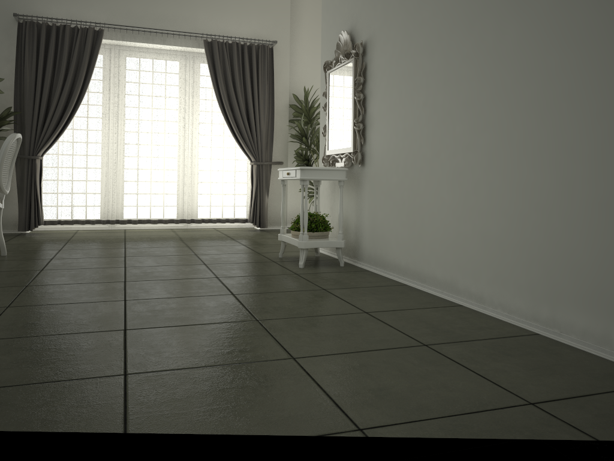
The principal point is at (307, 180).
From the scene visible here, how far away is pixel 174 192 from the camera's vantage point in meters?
7.17

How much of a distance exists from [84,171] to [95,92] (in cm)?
104

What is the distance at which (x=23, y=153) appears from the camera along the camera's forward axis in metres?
6.43

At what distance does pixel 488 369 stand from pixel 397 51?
2.46 m

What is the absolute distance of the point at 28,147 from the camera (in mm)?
6386

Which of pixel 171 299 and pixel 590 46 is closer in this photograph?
pixel 590 46

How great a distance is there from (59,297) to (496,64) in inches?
108

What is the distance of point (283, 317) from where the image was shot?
2666 millimetres

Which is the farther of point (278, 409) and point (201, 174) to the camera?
point (201, 174)

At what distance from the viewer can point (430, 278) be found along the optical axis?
336 cm

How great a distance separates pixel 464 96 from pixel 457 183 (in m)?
0.51

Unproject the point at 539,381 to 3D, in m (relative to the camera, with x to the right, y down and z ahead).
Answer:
(0.81, 0.70, 1.84)

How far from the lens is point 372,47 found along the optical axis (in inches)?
166

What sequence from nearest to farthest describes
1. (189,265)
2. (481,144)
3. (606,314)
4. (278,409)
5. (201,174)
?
(278,409), (606,314), (481,144), (189,265), (201,174)

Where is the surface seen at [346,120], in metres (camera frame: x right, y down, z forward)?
(0.34, -0.51, 4.52)

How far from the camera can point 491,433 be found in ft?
4.77

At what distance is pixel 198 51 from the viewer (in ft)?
23.9

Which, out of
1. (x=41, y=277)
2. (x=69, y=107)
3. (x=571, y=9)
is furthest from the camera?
(x=69, y=107)

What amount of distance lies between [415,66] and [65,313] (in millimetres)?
2586

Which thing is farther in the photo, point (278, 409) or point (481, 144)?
point (481, 144)

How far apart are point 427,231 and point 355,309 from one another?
84 centimetres

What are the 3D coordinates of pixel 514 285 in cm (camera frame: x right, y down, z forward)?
(103, 52, 263)

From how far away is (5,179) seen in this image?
4475 millimetres
